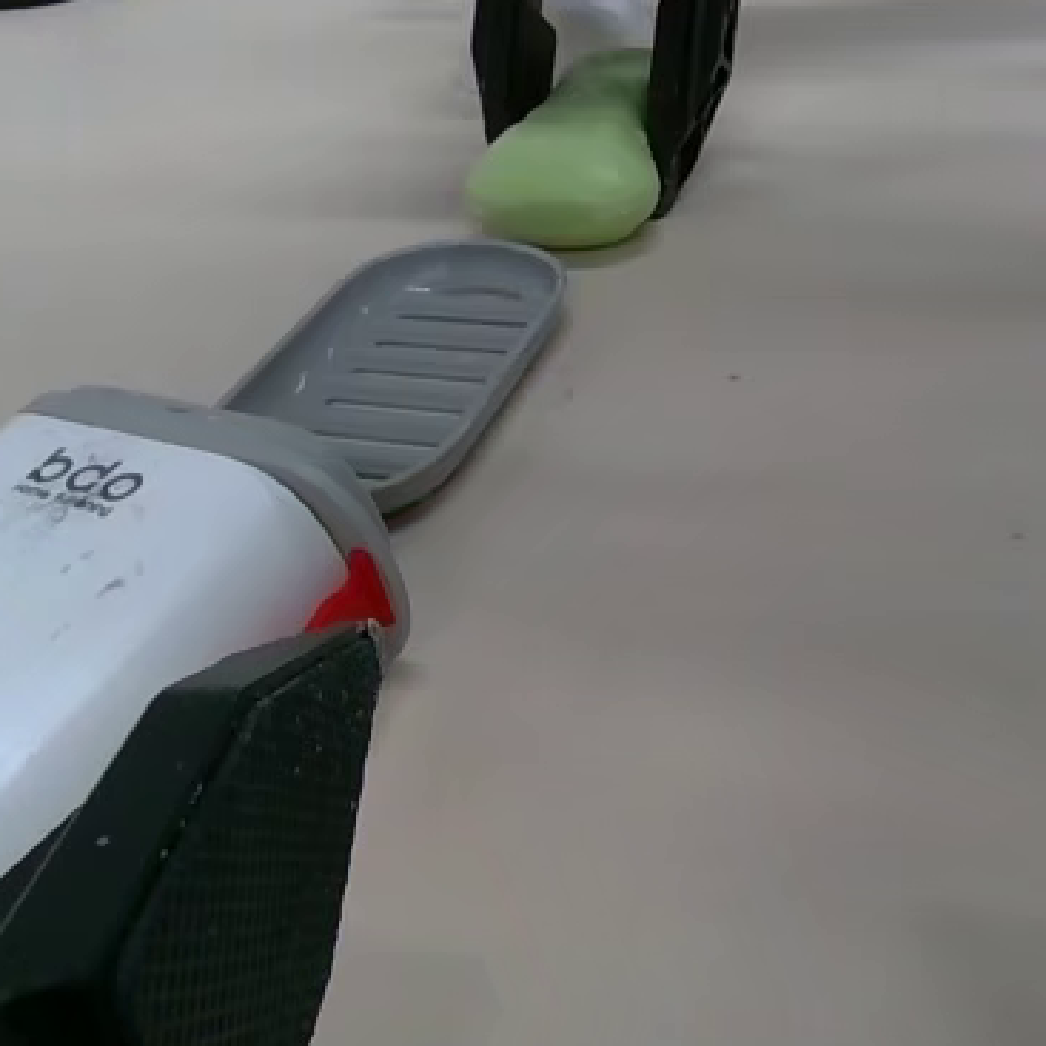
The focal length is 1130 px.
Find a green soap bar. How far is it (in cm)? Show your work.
Pixel: (565, 178)
Endpoints: (479, 160), (647, 145)
Size in pixels = √((647 - 479)² + (160 - 145)²) = 169 px
Real size ≈ 4.0 cm
Depth = focal length · real size / size in pixels = 1130 · 4.0 / 169 = 26.7 cm
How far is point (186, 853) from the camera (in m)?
0.065
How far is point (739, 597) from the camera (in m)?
0.168
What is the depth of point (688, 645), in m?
0.161
